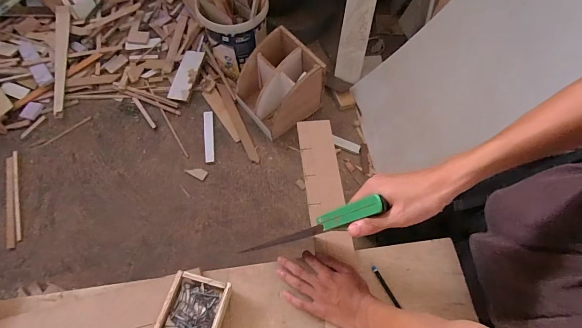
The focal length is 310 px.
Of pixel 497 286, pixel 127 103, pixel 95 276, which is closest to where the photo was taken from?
pixel 497 286

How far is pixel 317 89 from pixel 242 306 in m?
1.036

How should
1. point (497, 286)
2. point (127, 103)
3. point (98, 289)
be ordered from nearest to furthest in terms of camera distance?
1. point (497, 286)
2. point (98, 289)
3. point (127, 103)

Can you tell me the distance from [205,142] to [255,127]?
9.65 inches

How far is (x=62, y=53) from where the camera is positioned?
1.568 metres

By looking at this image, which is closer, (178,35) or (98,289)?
(98,289)

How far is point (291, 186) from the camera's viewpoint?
55.85 inches

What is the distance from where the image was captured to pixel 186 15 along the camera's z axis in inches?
66.49

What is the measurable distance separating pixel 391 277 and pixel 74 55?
1803 mm

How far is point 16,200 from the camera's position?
1.370 m

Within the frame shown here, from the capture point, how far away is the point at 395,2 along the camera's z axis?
5.626 ft

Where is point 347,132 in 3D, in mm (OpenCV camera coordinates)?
(274, -151, 1503)

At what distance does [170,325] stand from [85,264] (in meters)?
1.027

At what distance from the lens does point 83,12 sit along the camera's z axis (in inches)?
64.63

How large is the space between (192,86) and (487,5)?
1.274 m

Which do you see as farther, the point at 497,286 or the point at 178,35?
the point at 178,35

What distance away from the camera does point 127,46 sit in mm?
1617

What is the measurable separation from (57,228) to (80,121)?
50.4 cm

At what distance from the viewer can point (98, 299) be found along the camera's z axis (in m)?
0.535

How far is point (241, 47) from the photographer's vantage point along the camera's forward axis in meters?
1.382

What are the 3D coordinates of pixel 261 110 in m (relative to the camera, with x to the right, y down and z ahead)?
(-0.133, -0.241, 1.389)

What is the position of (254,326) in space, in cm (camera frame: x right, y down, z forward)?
(-6.2, 28.2, 53.5)

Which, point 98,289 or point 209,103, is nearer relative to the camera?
point 98,289
